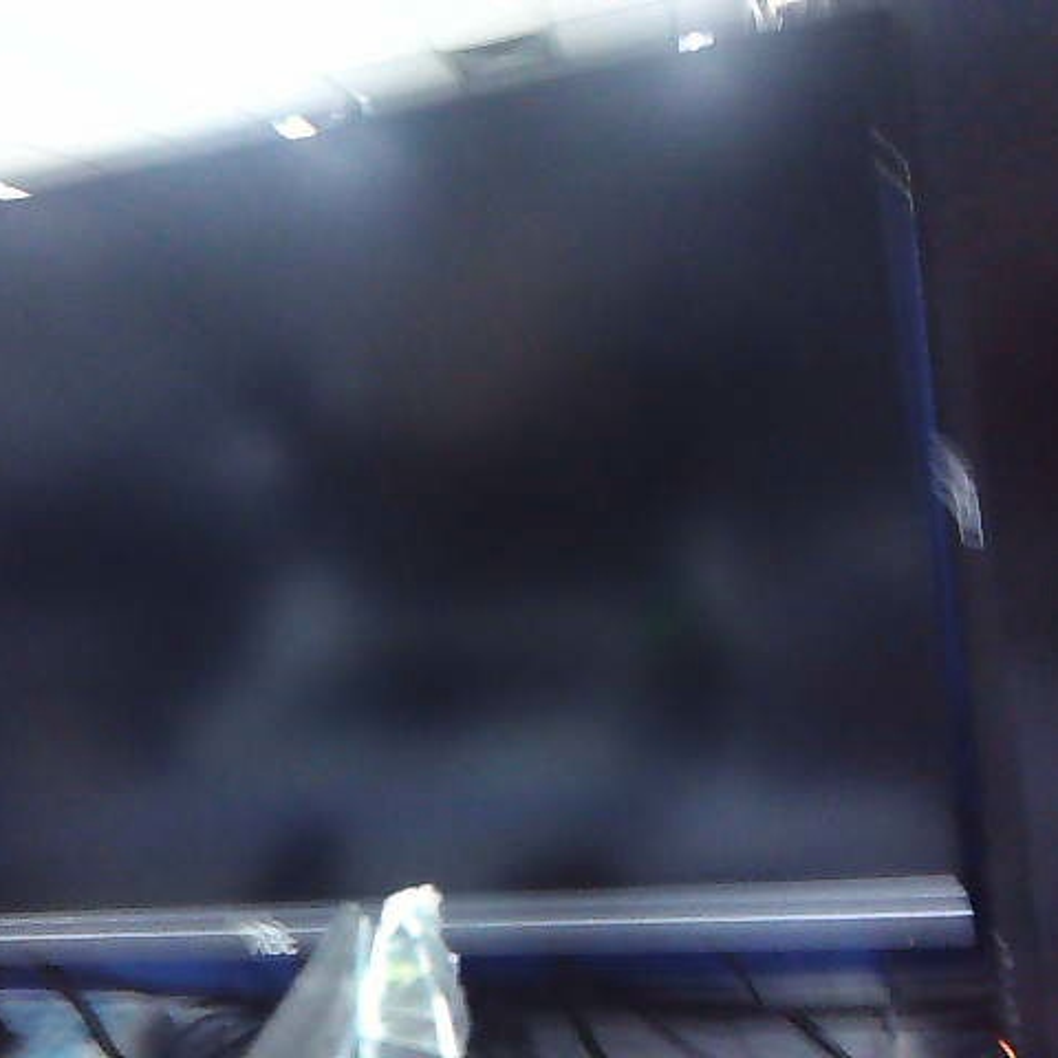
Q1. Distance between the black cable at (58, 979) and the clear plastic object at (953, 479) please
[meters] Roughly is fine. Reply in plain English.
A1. They're about 0.61 meters apart.

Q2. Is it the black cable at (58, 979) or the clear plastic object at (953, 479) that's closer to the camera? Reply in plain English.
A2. The clear plastic object, it seems.

